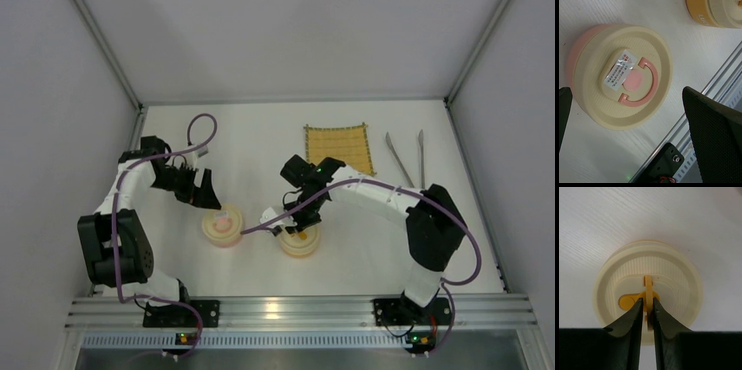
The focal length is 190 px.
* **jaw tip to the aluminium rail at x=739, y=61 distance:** 38.9 centimetres
